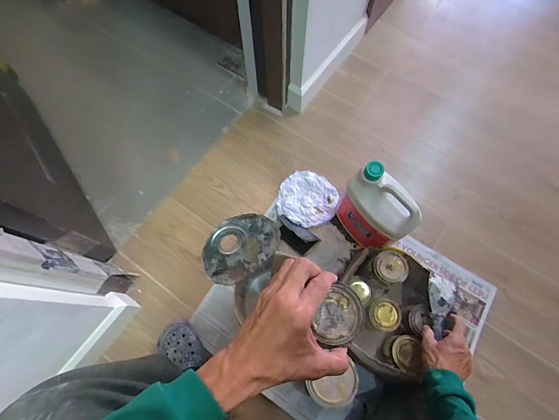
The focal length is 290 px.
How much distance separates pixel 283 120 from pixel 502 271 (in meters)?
0.790

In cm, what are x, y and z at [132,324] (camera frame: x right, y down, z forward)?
(-37.9, 29.5, 75.3)

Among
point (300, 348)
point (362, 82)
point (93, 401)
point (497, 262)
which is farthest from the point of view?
point (362, 82)

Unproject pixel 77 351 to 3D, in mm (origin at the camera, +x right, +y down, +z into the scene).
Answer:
(-426, 299, 614)

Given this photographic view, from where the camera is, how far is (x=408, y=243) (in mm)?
820

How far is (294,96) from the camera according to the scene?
36.81 inches

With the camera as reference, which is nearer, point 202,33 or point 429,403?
point 429,403

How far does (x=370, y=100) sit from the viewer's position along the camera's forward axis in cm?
101.2

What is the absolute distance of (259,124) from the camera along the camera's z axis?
95.2cm

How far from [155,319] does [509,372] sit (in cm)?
88.9

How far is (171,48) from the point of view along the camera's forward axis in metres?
1.072

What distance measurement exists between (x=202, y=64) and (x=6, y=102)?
0.594 metres

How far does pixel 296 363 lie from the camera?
0.277m

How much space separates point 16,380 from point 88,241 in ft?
0.929

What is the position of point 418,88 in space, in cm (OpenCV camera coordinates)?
(53.7, -47.0, 112.2)

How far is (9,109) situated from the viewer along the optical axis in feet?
2.475

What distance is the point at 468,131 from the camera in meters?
0.933

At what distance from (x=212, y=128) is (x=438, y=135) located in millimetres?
825

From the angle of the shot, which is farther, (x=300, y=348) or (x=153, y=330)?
(x=153, y=330)

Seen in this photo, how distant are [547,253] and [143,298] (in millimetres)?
1193

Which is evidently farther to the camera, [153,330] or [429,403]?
[153,330]

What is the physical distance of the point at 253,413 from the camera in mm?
667

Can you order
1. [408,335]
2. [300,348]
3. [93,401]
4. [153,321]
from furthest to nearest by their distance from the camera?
[153,321] → [408,335] → [93,401] → [300,348]
